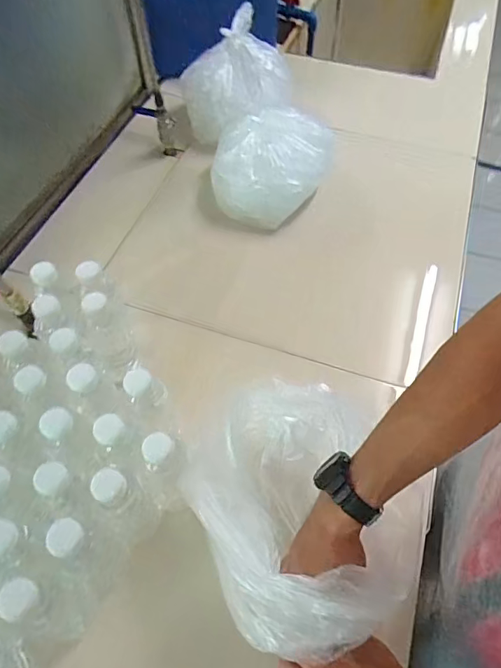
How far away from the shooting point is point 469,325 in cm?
39.9

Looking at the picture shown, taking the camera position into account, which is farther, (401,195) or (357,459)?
(401,195)

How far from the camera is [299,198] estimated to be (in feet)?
2.834

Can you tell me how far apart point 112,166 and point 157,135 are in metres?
0.132

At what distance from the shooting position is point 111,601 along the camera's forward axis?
1.821 feet

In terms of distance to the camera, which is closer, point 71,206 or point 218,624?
point 218,624

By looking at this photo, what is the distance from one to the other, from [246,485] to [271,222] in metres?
0.527

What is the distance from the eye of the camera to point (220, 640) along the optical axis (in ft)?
1.788

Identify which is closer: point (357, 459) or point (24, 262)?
point (357, 459)

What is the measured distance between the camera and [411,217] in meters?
1.103

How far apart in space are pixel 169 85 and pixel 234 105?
0.317m

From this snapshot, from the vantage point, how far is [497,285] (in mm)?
1831

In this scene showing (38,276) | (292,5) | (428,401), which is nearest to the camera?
(428,401)

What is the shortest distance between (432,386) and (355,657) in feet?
0.917

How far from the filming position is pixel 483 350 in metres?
0.383

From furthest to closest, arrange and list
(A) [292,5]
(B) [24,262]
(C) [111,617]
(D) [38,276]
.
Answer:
(A) [292,5]
(B) [24,262]
(D) [38,276]
(C) [111,617]

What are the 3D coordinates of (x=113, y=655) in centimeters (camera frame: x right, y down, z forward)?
(-15.6, 36.4, 52.8)

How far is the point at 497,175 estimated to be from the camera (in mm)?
2221

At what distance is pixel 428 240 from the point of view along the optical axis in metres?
1.129

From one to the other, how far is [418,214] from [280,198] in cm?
41.9

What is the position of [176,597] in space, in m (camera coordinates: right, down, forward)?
(-0.090, 0.320, 0.566)

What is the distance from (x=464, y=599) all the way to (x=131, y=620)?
0.370 m

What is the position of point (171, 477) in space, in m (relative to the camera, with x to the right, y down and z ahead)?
(-0.085, 0.153, 0.499)
